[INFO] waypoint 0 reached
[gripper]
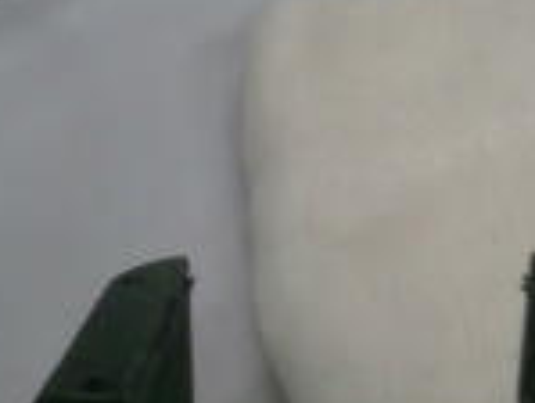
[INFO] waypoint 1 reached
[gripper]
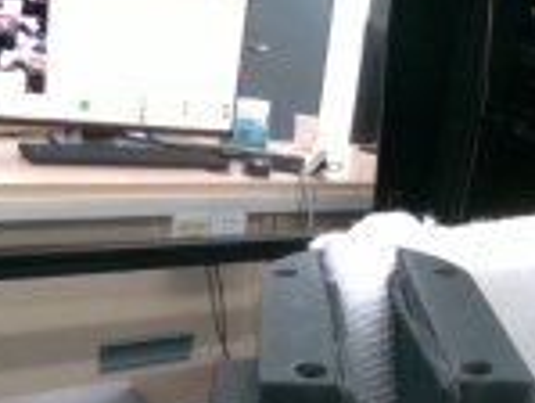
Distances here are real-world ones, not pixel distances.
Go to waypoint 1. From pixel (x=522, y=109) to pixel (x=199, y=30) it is 0.748m.
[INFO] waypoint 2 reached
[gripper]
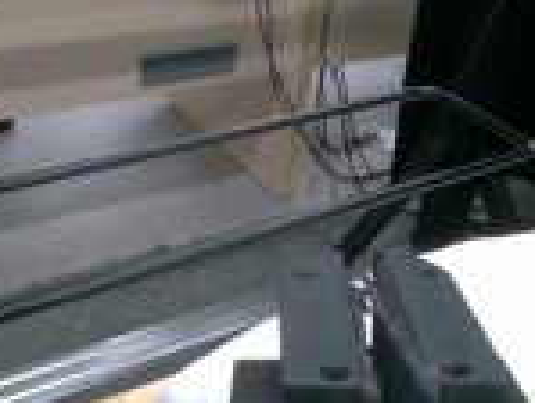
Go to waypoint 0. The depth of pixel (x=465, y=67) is 0.198m.
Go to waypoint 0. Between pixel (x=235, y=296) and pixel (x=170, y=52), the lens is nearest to pixel (x=235, y=296).
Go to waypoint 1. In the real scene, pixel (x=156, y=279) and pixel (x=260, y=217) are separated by 0.254m, point to point.
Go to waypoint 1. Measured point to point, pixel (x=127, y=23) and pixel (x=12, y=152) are 0.384m apart.
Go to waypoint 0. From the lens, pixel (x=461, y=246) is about 0.172m away.
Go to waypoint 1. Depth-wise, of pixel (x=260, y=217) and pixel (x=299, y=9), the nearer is pixel (x=260, y=217).
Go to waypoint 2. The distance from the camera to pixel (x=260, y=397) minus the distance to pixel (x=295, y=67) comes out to -1.625m.
